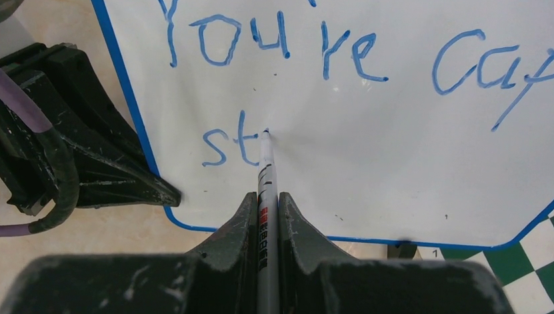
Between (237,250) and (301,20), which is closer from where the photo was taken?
(237,250)

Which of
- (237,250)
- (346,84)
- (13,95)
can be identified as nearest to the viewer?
(237,250)

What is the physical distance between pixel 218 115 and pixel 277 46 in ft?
0.183

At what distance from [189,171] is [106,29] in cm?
10.2

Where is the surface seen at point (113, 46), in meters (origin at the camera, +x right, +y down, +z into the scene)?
(-0.086, -0.058, 0.150)

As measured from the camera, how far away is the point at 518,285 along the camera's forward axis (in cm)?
26.7

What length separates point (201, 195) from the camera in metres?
0.226

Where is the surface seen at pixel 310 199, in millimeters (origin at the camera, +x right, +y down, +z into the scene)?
(26, 32, 222)

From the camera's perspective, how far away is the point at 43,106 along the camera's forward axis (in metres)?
0.162

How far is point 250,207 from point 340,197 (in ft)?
0.397

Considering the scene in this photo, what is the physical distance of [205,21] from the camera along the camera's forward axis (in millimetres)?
140

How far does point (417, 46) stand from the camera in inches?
5.62

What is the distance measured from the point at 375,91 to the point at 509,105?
77mm

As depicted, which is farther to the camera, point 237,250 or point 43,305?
point 237,250

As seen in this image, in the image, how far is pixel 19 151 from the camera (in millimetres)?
169

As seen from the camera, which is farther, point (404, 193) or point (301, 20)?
point (404, 193)

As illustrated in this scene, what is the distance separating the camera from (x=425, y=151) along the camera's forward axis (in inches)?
7.27

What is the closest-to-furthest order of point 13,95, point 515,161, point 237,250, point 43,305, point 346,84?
1. point 43,305
2. point 237,250
3. point 13,95
4. point 346,84
5. point 515,161

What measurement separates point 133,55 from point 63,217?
0.093 metres

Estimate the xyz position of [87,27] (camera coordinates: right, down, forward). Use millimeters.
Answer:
(-197, -134, 298)

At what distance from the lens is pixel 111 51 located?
152 mm

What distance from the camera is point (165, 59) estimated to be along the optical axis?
0.503 feet

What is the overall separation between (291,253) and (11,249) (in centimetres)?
33.3
